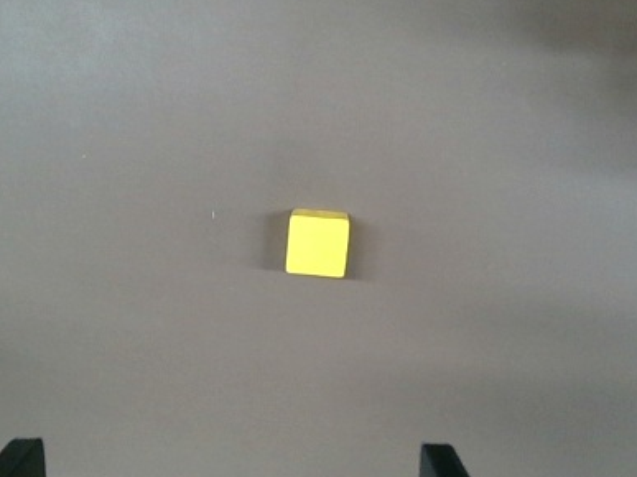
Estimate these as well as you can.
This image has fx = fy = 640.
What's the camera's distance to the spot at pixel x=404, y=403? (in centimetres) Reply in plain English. 61 centimetres or so.
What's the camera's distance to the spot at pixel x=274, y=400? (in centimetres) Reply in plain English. 61 centimetres or so.
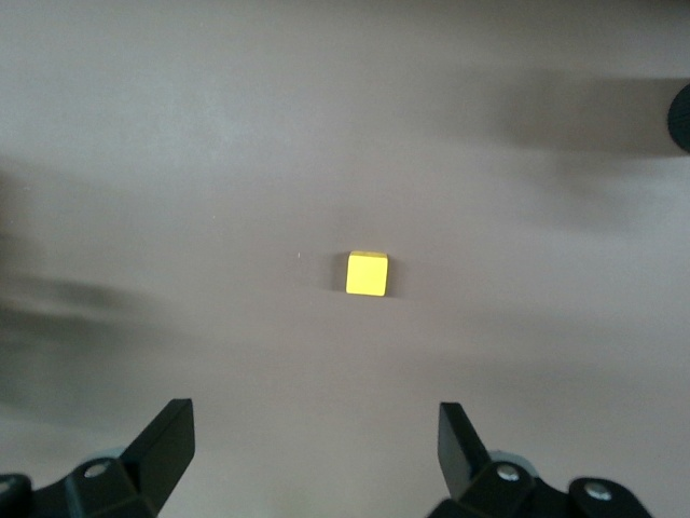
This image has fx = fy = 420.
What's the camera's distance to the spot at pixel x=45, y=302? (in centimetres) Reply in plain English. 62 centimetres or so.
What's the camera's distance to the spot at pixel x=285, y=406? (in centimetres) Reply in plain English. 62 centimetres or so.
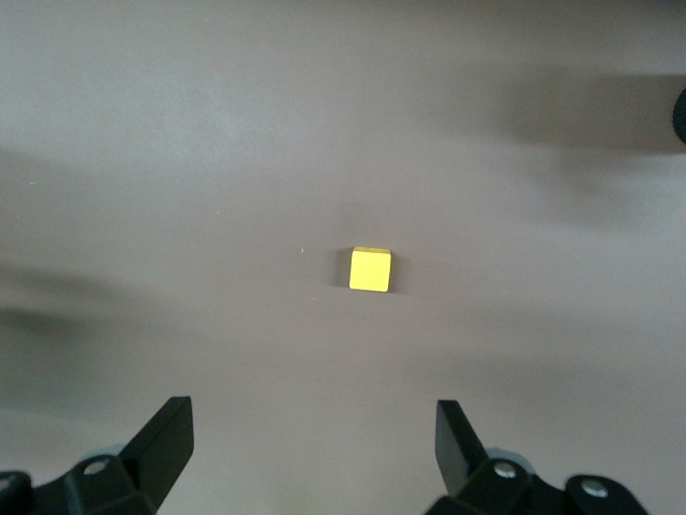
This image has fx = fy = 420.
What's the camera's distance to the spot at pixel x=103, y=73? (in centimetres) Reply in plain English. 57 centimetres or so.
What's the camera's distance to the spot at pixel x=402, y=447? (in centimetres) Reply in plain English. 62 centimetres or so.
